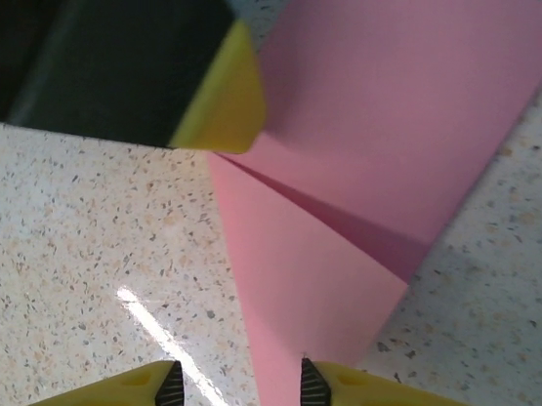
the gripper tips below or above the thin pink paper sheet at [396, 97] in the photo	below
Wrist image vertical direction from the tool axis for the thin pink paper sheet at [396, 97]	up
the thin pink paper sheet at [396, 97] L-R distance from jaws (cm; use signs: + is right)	+6
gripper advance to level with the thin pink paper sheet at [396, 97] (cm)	9
